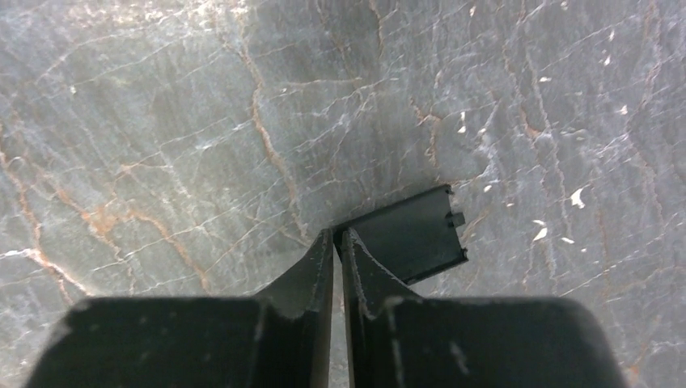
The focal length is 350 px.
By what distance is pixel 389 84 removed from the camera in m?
0.141

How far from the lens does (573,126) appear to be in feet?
0.535

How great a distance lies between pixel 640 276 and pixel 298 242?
7.71 inches

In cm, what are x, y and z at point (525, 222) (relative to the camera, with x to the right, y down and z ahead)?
(9.1, 1.4, 17.2)

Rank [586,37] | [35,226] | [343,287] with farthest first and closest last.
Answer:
[586,37] → [35,226] → [343,287]

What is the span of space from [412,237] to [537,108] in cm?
8.1

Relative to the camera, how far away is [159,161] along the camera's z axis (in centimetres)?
13.2

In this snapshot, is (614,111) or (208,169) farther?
(614,111)

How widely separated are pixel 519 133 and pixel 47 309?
0.213 metres

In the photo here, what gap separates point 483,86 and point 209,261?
13.8 centimetres

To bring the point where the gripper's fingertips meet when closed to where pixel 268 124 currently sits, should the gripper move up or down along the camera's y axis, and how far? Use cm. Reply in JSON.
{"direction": "up", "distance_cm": 4.4}

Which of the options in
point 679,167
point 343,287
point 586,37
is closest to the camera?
point 343,287

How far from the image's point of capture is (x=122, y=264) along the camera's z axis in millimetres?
140

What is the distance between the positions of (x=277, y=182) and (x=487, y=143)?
9.4 centimetres

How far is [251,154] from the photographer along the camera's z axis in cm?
13.8

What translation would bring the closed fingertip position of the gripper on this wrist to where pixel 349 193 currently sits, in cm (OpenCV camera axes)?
(0.5, -1.7, 0.1)

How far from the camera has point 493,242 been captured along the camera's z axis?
0.563ft

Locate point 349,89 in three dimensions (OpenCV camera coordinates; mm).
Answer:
(3, -42, 139)

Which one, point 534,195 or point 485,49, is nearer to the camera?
point 485,49

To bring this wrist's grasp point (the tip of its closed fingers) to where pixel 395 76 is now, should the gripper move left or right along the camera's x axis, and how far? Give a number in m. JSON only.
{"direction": "right", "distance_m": 0.023}

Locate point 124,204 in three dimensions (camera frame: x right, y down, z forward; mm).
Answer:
(-84, 4, 134)

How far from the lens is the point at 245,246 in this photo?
0.485 feet

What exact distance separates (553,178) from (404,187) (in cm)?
7.6

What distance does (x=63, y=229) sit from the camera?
13.2 centimetres

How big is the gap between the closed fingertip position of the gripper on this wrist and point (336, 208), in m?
0.011

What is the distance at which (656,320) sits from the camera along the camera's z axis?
21.0 centimetres

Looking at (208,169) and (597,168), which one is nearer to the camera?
(208,169)
